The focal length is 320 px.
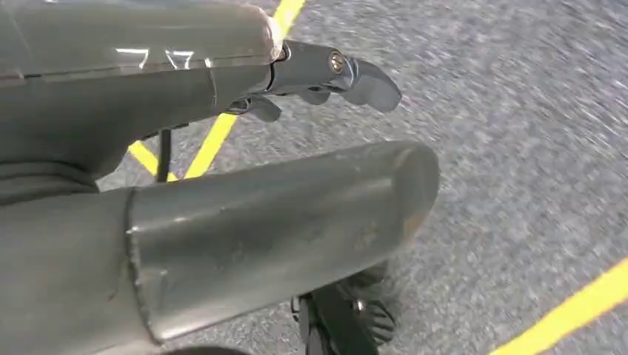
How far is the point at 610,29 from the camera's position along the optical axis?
18.02 inches

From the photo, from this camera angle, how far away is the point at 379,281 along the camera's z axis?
682mm

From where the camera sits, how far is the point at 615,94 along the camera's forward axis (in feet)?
1.538

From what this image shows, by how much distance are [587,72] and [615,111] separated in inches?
2.77

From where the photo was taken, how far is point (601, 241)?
0.511 metres

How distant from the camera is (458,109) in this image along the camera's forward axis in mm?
558

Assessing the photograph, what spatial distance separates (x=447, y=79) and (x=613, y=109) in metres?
0.238

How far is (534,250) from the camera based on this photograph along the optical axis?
55.3cm

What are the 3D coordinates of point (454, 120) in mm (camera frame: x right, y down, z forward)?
(249, -105, 564)

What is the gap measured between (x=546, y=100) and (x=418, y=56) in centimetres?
21.5

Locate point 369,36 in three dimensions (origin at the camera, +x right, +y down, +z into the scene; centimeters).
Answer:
(10.5, -26.6, 59.5)

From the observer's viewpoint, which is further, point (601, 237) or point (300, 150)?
point (300, 150)

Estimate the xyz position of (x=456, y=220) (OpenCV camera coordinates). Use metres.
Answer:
(0.267, 0.077, 0.596)

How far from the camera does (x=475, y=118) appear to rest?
55.0 centimetres

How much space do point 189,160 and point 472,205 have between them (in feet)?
2.193

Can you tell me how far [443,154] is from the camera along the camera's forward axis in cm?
58.2

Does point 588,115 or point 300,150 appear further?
point 300,150

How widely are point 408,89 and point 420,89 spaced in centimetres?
2.1

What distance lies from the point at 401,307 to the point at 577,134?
1.464ft

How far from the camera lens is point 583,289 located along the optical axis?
1.753 feet
